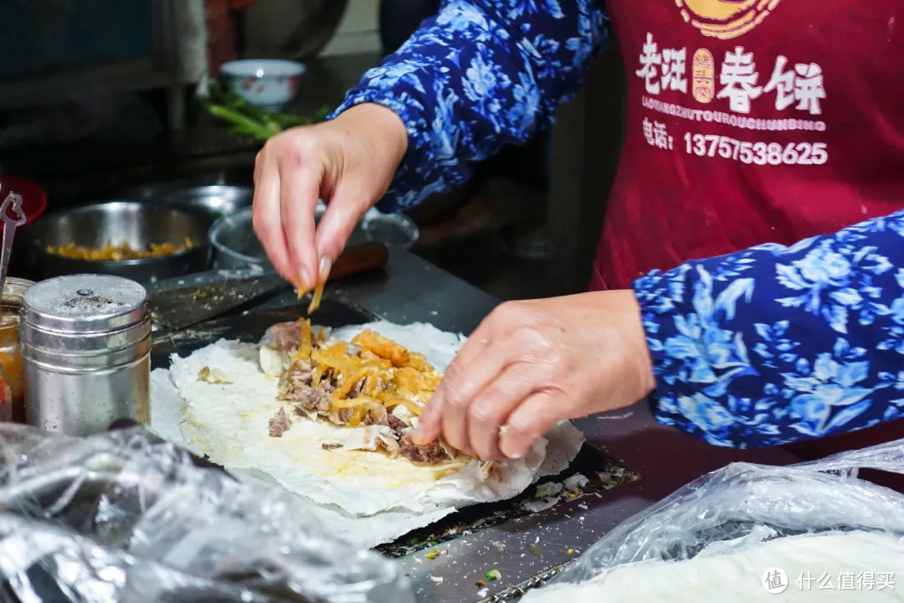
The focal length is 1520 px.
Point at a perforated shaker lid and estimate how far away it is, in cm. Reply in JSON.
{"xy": [85, 304], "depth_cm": 84.8}
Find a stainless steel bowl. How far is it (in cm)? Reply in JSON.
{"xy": [253, 253], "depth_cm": 143.6}
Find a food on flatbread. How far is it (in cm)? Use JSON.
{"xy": [354, 389], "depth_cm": 103.2}
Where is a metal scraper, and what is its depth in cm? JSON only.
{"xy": [241, 287], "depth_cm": 118.8}
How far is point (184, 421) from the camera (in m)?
1.018
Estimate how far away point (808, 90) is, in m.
0.969
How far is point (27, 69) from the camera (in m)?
1.507
